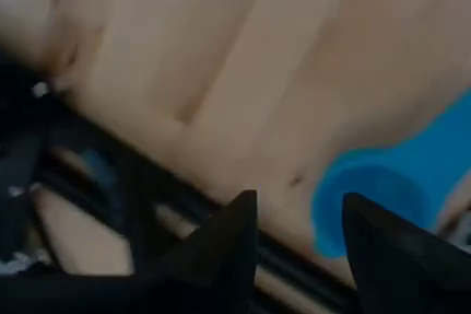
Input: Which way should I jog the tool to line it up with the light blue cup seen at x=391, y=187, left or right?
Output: right
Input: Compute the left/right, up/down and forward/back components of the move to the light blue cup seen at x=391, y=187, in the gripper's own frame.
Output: 0.064 meters to the right / 0.042 meters down / 0.101 meters forward
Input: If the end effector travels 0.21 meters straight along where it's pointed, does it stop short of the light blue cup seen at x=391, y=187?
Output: No
